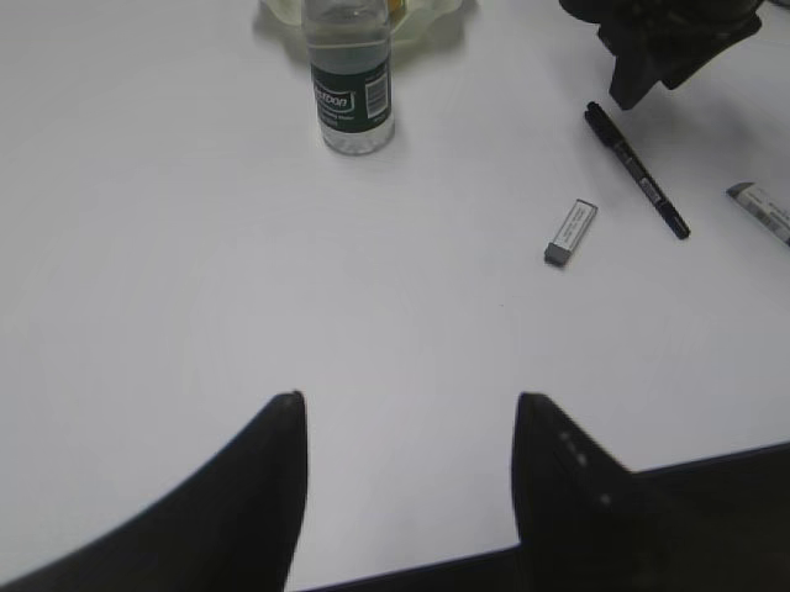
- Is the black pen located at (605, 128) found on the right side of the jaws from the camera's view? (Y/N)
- Y
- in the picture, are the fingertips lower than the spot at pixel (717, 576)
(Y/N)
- N
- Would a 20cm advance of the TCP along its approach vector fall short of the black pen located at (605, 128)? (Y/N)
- Y
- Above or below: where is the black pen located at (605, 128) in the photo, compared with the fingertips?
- above
